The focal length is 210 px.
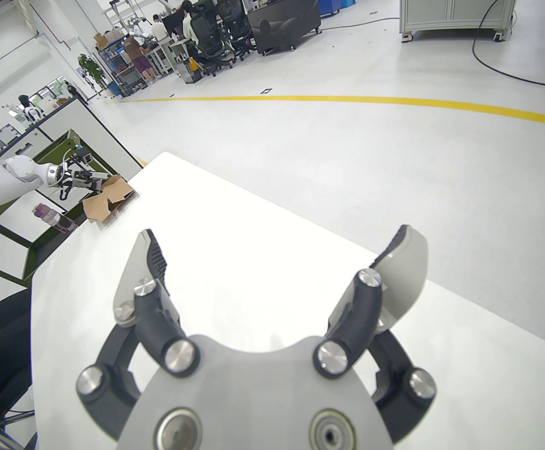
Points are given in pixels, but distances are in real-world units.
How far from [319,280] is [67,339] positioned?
524mm

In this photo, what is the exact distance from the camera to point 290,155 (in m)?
1.434

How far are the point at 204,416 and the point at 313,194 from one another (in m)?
1.159

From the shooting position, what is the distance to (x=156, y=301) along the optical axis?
70 mm

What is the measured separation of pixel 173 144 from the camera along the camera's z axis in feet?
6.747

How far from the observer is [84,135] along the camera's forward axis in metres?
1.223

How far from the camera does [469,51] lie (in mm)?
1548

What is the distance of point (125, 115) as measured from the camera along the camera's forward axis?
3.106 m

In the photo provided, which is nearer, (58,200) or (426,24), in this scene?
(58,200)

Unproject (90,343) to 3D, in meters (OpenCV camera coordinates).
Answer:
(-0.338, 0.248, 0.349)

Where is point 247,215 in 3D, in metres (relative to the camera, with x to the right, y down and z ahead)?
(-0.043, 0.006, 0.397)

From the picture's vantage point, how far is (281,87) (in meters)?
2.079

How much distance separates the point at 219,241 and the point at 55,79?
6.369 metres

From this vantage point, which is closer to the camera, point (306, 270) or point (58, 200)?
point (306, 270)

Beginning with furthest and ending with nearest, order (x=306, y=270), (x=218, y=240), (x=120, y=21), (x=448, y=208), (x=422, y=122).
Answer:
(x=120, y=21) > (x=422, y=122) > (x=448, y=208) > (x=218, y=240) > (x=306, y=270)

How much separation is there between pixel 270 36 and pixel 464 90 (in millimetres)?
2026

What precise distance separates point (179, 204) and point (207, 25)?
2.318m

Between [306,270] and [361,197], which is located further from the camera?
[361,197]

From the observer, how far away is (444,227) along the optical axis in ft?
2.720

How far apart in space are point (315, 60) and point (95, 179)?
2.562m

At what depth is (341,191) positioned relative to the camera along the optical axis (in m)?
1.121

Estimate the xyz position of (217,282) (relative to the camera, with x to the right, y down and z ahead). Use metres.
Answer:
(-0.086, 0.116, 0.332)

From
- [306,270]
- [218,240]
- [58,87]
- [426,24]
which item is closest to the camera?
[306,270]
